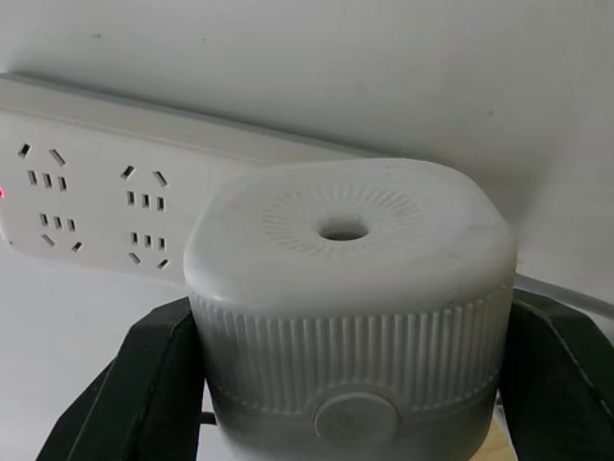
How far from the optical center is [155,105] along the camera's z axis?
20.7 centimetres

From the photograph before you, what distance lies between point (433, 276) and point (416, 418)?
2.4 centimetres

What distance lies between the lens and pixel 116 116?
0.655 feet

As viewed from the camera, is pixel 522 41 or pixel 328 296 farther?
pixel 522 41

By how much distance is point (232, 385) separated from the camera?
8.1 cm

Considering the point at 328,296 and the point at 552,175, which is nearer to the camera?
the point at 328,296

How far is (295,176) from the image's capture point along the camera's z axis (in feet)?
0.37

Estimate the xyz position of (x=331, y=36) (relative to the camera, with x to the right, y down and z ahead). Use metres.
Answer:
(0.009, -0.070, 0.183)

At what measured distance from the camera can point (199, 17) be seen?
18.2 centimetres

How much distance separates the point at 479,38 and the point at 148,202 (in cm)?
15.3

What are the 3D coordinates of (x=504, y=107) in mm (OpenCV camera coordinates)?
(77, -48, 197)

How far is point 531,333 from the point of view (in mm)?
81

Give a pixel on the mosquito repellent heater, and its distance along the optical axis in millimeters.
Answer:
[347, 318], 71 millimeters

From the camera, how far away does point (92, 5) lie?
0.18 m

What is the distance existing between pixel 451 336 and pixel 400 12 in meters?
0.13

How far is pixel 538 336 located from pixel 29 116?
19.9cm

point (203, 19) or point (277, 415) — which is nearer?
point (277, 415)

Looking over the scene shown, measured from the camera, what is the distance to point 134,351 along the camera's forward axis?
0.243 ft
